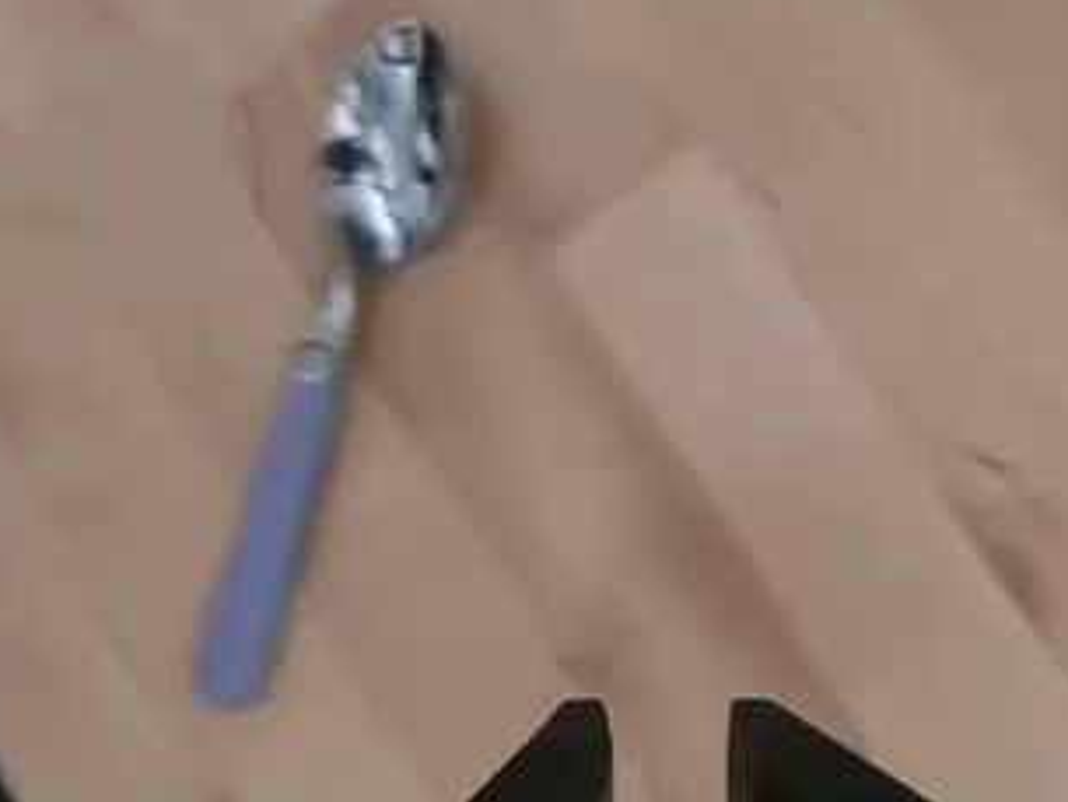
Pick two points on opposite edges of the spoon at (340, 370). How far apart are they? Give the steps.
Real size ≈ 16.0 cm
Opposite edges: (260, 698), (425, 25)
Size in pixels = √((425 - 260)² + (698 - 25)²) = 693 px
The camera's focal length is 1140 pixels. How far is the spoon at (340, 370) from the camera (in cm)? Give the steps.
Depth = focal length · real size / size in pixels = 1140 · 16.0 / 693 = 26.3 cm
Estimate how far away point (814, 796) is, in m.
0.083
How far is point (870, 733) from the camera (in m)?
0.247
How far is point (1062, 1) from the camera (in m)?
0.227
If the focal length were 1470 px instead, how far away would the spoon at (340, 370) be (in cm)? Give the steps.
Depth = focal length · real size / size in pixels = 1470 · 16.0 / 693 = 33.9 cm
